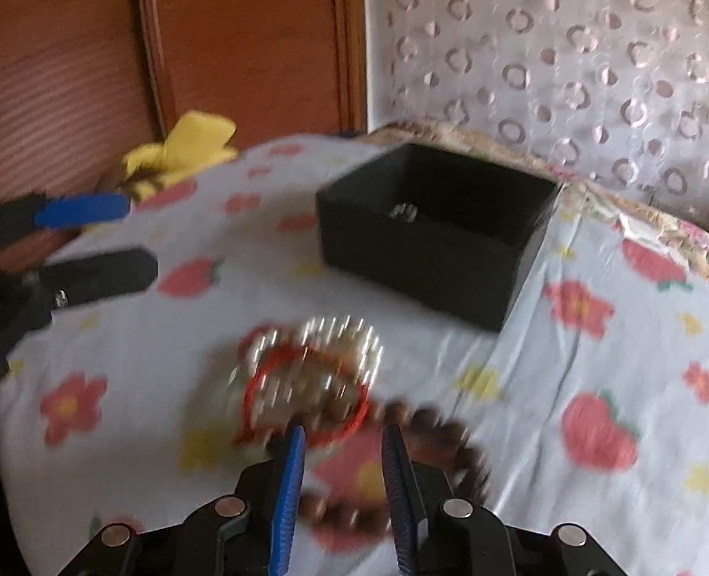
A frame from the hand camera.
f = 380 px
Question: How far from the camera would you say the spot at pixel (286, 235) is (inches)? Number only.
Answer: 11.7

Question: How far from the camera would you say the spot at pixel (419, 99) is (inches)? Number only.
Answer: 81.4

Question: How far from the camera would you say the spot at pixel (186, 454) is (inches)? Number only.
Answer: 6.0

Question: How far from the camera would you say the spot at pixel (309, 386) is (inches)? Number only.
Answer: 6.6

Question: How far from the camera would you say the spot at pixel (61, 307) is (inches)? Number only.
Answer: 4.0

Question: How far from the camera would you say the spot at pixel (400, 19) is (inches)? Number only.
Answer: 71.6

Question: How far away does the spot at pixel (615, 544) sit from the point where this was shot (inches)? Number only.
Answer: 4.2

